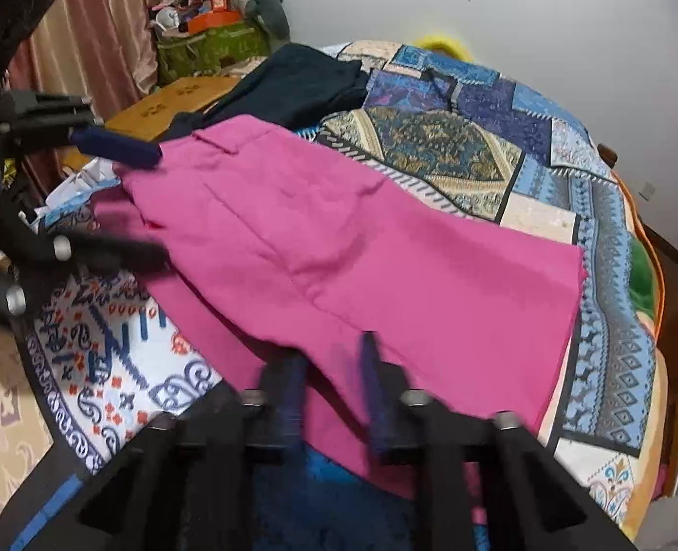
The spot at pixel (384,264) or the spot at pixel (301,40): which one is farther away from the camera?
I think the spot at pixel (301,40).

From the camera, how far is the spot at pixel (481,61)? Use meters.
Depth: 1.000m.

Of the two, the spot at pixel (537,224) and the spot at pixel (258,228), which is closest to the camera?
The spot at pixel (258,228) is the nearer one.

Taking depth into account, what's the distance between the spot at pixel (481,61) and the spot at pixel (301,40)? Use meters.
My estimate is 0.981m.

